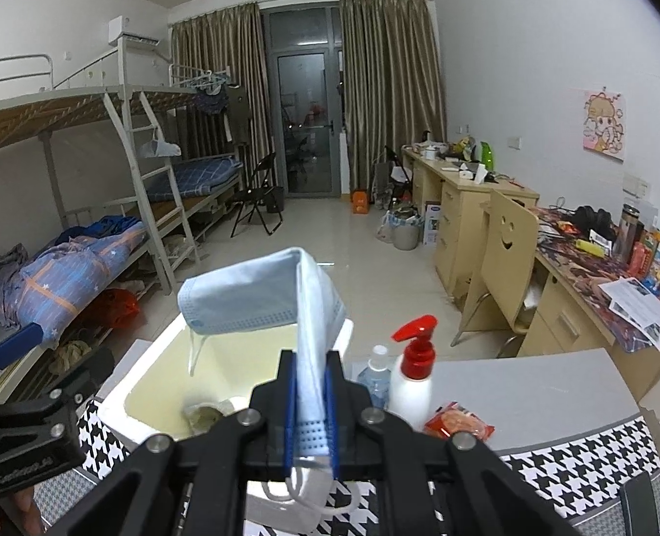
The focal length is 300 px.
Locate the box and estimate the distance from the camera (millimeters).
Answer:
(152, 373), 218 millimeters

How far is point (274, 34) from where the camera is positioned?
2.836 metres

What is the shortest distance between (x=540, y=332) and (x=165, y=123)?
13.411 feet

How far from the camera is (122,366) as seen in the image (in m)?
0.404

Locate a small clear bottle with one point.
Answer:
(374, 379)

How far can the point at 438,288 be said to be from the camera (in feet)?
6.418

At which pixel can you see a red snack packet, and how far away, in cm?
[458,424], 29.9 cm

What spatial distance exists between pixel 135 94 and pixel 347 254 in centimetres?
201.5

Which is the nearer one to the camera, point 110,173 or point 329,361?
point 329,361

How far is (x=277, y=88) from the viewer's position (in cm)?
318.1

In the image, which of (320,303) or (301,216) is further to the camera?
(301,216)

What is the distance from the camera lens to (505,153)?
1846 millimetres

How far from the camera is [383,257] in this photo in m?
2.374

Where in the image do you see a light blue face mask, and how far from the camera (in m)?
(259, 298), 0.153 m

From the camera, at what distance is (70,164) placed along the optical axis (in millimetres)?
1684

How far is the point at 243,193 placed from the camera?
294.8 cm

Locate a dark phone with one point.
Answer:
(644,509)

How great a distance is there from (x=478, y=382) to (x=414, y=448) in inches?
15.48

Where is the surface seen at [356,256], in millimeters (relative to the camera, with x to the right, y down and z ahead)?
(211, -96, 2392)

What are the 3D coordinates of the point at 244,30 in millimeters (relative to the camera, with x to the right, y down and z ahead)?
(-951, -2873, 2630)

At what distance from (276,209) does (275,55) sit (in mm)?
2024

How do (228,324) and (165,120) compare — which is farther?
(165,120)
